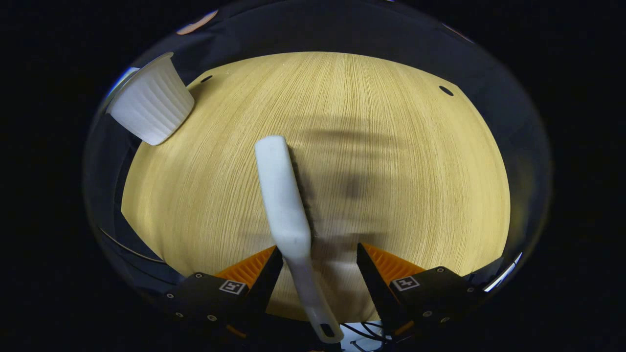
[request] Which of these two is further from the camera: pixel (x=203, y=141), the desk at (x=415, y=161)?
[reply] pixel (x=203, y=141)
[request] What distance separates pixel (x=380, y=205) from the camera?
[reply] 146 millimeters
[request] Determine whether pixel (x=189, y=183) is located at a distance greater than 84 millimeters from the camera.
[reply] yep
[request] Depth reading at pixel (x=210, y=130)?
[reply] 197 millimeters
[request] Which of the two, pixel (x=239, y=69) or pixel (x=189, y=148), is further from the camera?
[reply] pixel (x=239, y=69)
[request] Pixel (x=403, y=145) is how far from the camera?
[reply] 162 millimeters
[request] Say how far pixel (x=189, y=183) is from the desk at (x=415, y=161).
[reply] 304 millimeters
